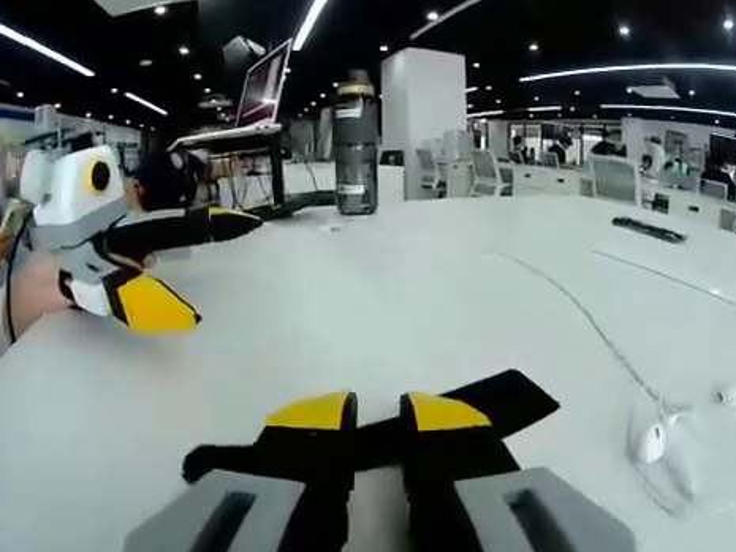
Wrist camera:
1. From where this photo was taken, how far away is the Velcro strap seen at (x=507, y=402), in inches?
5.1
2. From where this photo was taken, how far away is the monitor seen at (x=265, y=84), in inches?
31.6
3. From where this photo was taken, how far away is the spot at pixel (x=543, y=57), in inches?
146.6
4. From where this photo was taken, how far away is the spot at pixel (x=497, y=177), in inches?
117.2
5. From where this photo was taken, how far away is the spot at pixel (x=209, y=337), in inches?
7.4
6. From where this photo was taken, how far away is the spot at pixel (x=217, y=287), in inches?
10.5
